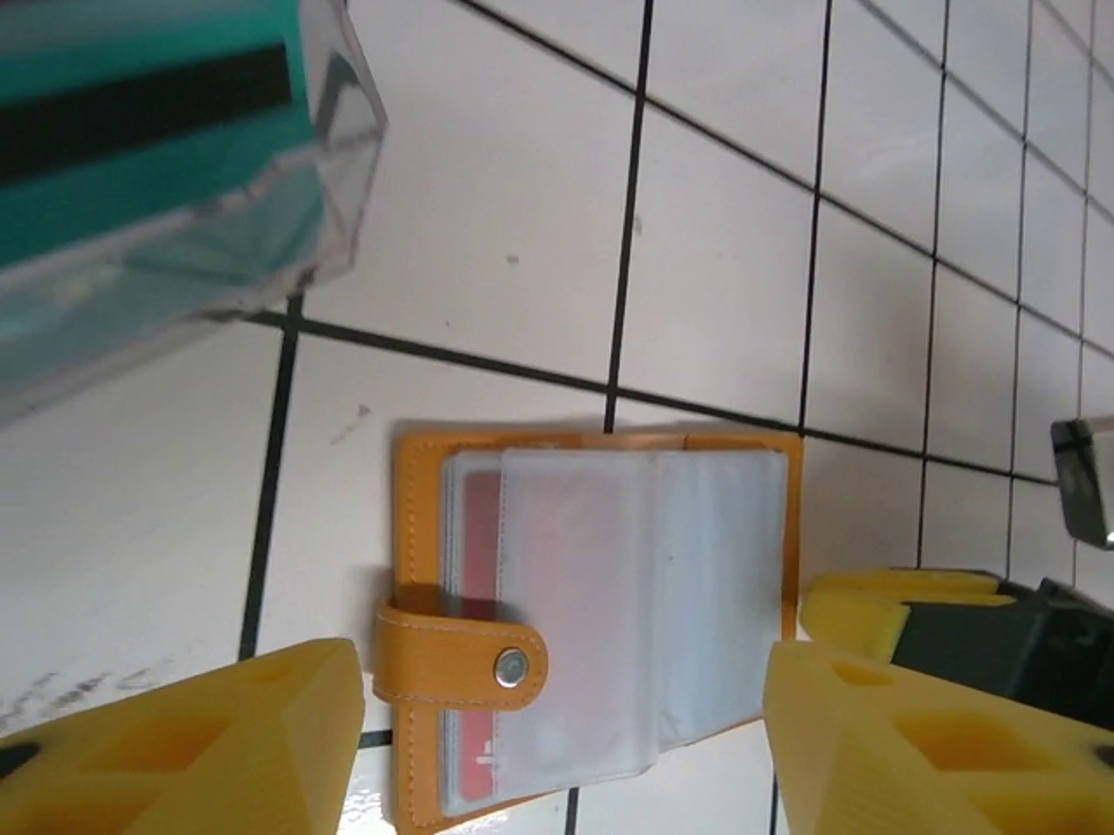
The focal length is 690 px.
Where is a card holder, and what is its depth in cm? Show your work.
Location: (648, 578)
Edge pixels: (587, 435), (587, 781)
Apparent size = 781 - 435 = 346 px
Real size: about 10.0 cm
Depth = focal length * real size / apparent size = 690 * 10.0 / 346 = 19.9 cm
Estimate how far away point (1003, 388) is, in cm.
38.4
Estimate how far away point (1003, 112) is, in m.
0.391
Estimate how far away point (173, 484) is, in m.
0.148
